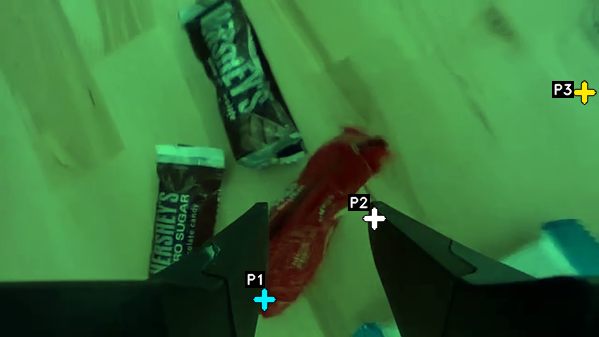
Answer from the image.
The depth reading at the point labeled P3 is 120 millimeters.
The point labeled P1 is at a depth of 107 millimeters.
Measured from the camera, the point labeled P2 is 100 millimeters away.
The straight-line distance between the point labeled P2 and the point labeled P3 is 101 millimeters.
